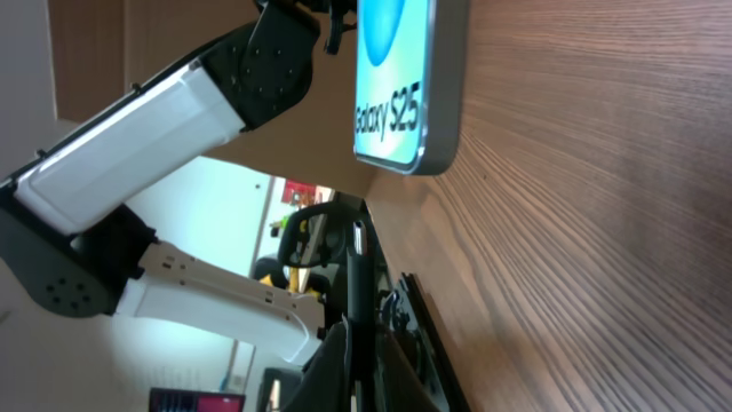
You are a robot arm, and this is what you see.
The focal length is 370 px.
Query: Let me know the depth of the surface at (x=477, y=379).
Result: around 38.4 cm
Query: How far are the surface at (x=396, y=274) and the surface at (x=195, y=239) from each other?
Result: around 214.3 cm
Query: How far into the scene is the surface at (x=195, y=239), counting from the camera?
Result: around 244.9 cm
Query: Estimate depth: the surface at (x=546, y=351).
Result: around 30.7 cm
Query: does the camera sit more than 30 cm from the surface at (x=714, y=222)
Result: no
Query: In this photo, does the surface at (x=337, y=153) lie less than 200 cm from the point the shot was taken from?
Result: yes
